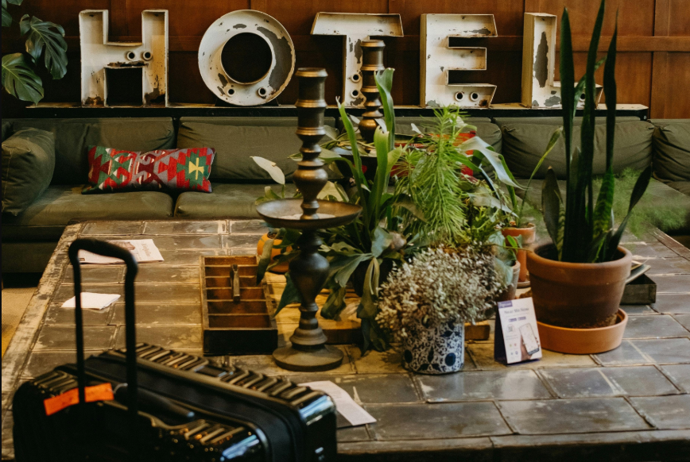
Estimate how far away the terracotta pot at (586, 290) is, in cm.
374.6
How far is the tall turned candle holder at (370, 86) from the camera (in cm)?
399.1
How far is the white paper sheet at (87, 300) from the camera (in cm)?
407.1
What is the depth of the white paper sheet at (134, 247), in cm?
454.7
